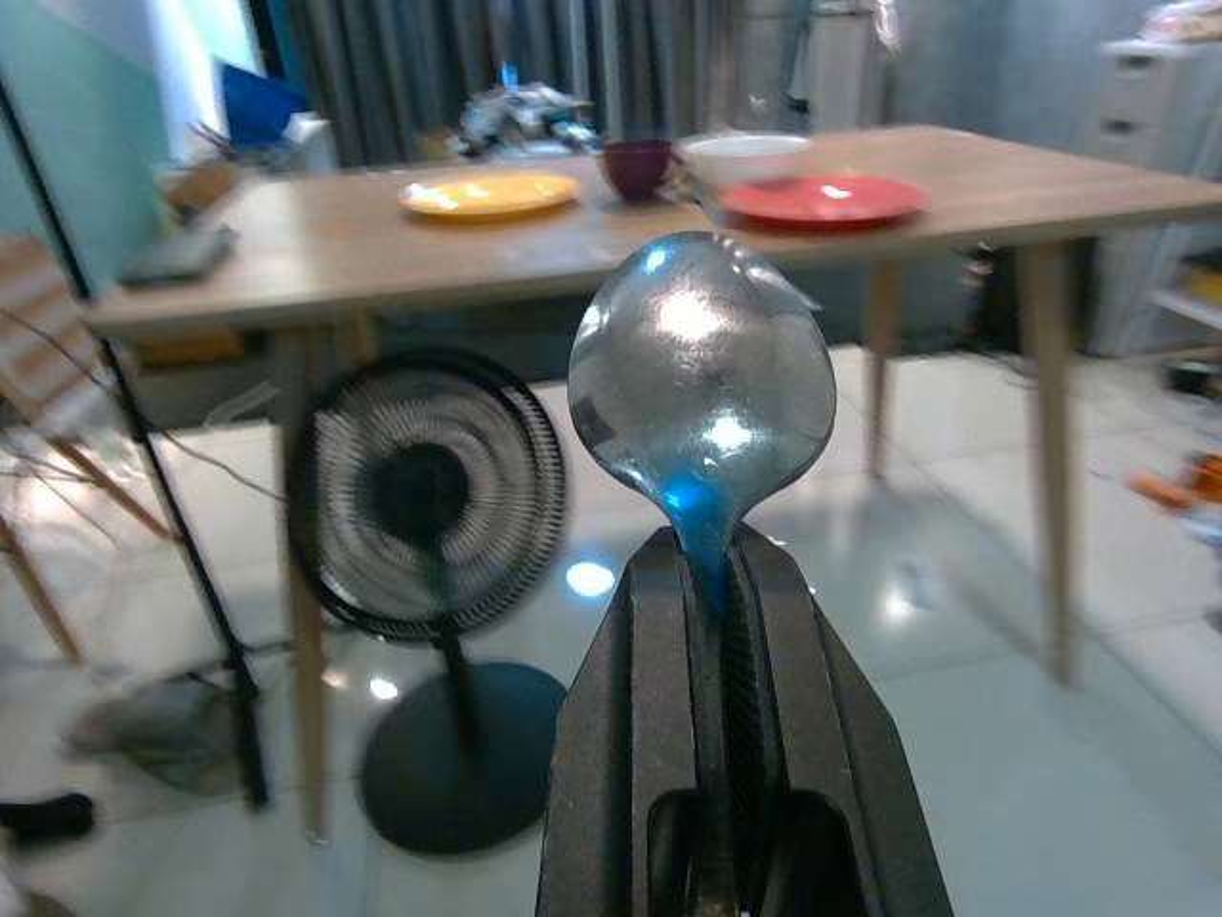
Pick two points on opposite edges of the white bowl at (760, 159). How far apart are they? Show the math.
Actual size ≈ 14.5 cm
Endpoints: (682, 159), (804, 159)
Size in the image = 804 − 682 = 122 px
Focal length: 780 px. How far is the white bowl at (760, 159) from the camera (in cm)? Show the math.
Distance = focal length × actual size ÷ size in the image = 780 × 14.5 ÷ 122 = 92.7 cm
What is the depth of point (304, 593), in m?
0.828
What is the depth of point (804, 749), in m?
0.069
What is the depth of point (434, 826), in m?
0.928
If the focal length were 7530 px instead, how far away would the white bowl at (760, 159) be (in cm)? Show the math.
Distance = focal length × actual size ÷ size in the image = 7530 × 14.5 ÷ 122 = 895.0 cm
